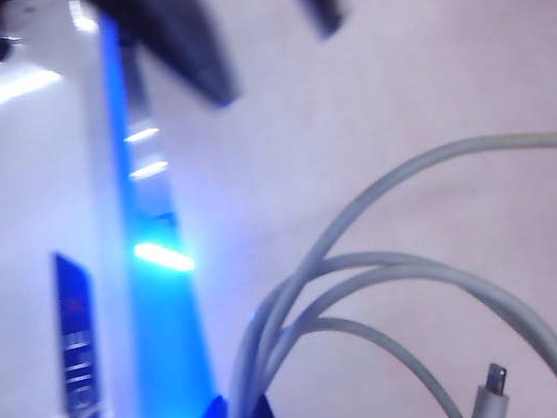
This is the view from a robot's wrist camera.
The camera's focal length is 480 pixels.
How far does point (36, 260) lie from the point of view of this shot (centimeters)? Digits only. 33.3
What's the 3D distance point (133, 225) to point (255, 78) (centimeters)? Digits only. 12.5
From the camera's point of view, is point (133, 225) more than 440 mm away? No
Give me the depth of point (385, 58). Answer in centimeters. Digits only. 28.6
